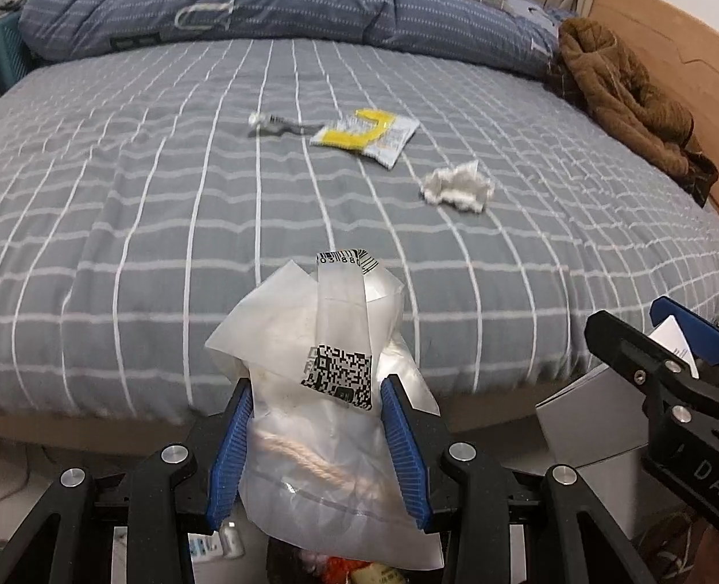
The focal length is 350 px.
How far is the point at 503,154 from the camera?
40.4cm

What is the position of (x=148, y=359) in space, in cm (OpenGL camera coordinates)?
(-12.6, -4.0, -18.3)

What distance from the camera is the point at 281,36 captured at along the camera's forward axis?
695 mm

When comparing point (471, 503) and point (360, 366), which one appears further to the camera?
point (360, 366)

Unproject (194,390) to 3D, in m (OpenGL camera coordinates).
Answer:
(-0.098, -0.059, -0.189)

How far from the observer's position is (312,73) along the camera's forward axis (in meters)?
0.510

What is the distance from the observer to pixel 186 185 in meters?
0.252

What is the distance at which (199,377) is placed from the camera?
0.189 metres

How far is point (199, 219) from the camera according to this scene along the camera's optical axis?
9.02 inches

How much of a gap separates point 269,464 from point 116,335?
14.7cm

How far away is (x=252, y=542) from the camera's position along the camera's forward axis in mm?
495

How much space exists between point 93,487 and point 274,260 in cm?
17.8

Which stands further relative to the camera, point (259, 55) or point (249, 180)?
point (259, 55)

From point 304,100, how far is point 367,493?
44.8 centimetres

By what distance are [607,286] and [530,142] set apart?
28.1cm

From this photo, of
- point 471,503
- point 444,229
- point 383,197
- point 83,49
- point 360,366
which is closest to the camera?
point 471,503

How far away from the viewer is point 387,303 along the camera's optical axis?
0.126m

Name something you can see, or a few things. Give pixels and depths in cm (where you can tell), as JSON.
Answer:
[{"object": "small grey scrap", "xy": [271, 124], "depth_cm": 33.3}, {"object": "clear plastic bag", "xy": [320, 404]}, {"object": "crumpled white tissue", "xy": [458, 189], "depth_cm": 28.0}]
